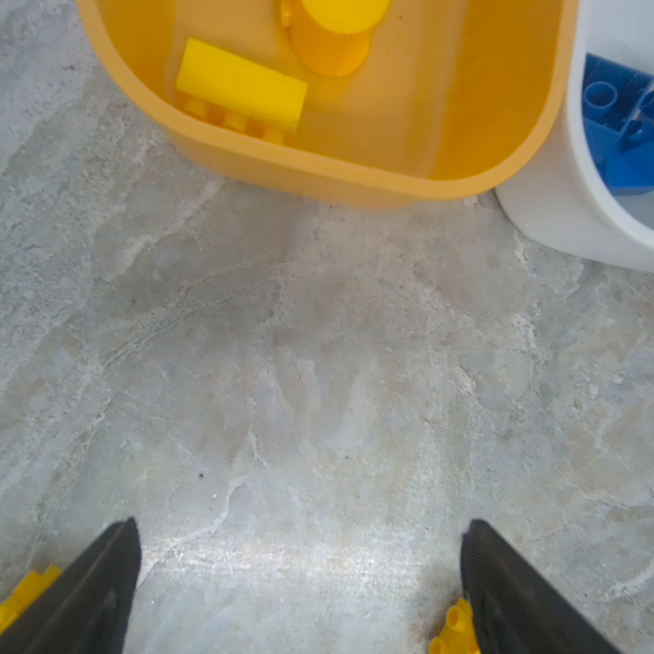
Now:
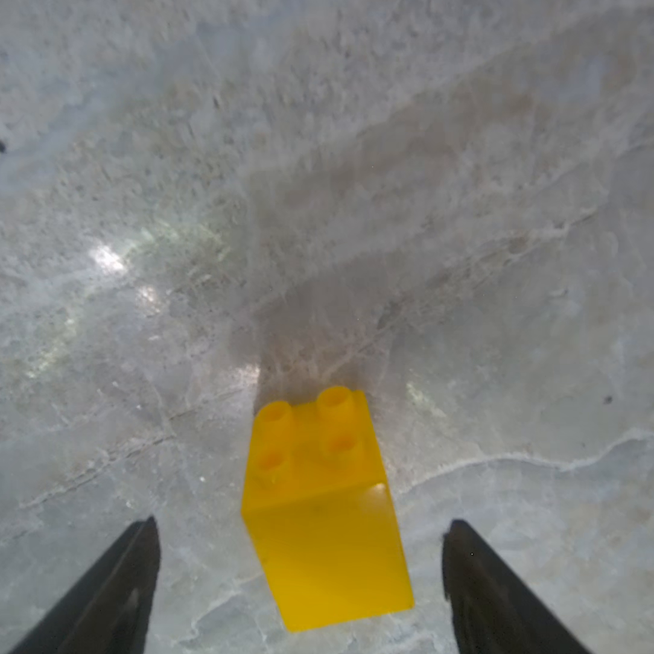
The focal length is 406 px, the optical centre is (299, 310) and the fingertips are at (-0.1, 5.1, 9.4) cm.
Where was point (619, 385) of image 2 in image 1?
[200, 465]
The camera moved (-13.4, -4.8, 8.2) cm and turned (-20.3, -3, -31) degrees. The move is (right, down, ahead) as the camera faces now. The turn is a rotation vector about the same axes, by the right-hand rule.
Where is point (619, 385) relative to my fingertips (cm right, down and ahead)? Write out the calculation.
In image 1: (200, 465)
Lens distortion: small
With the camera's turn undone = (200, 465) rotated by (20.3, 3, 31) degrees = (201, 258)
Disparity in x = 201 - 619 = -418 px
Pixels from centre = 201 - 299 = -98 px
Depth = (focal length · move right - pixels from centre · move ahead) / disparity = (406 · (-13.4) - (-98) · 8.2) / (-418) = (-5440.4 - (-803.6)) / (-418) = -4636.8 / (-418) = 11.1 cm
Right of the camera ≈ 8.8 cm
Down from the camera ≈ 1.9 cm
From the fingertips = (right, down, depth) - fingertips = (8.8, 1.9, 11.1) - (-0.1, 5.1, 9.4) = (8.9, -3.2, 1.7) cm
Would the fingertips close on that exact spot? no
